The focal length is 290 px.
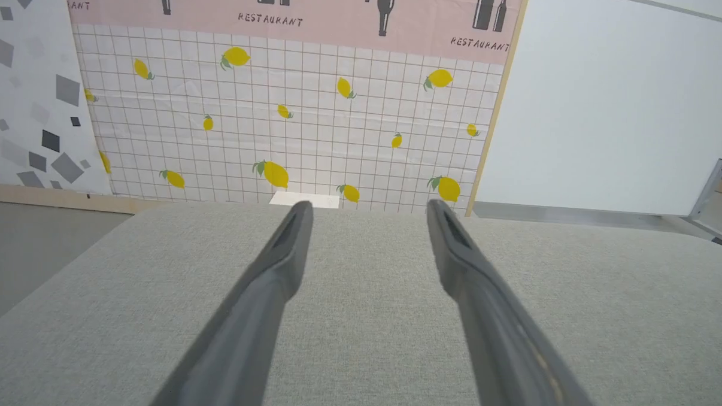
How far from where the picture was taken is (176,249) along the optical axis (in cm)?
35.2

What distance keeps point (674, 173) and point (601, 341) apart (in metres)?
1.474

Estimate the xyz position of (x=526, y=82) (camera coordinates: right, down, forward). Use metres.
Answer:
(0.585, -0.427, 1.009)

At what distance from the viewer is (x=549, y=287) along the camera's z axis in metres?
0.339

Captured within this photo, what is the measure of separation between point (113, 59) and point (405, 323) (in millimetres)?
1033

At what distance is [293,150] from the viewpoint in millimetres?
924

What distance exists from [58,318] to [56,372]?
6.9 cm

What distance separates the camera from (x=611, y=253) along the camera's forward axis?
1.415 ft

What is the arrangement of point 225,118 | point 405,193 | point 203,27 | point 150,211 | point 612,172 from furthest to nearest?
point 612,172, point 405,193, point 225,118, point 203,27, point 150,211

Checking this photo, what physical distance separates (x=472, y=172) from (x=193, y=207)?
0.834m

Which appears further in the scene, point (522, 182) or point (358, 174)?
point (522, 182)

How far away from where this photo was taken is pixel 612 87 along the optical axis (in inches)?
40.51

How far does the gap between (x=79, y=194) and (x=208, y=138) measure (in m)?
0.533

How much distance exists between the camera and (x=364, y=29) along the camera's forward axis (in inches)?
30.44

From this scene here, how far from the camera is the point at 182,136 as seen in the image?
0.892 m

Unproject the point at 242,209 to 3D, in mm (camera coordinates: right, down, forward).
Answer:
(-187, 9, 459)

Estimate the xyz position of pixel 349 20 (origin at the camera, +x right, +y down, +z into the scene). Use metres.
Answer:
(-0.030, -0.493, 0.762)

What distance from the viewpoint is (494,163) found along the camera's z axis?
1143mm

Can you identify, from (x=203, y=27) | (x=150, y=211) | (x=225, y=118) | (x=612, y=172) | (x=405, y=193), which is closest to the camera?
(x=150, y=211)

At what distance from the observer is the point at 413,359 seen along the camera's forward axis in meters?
0.246

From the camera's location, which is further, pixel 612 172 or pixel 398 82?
pixel 612 172

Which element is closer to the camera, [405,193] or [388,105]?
[388,105]

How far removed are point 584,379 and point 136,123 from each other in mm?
1146
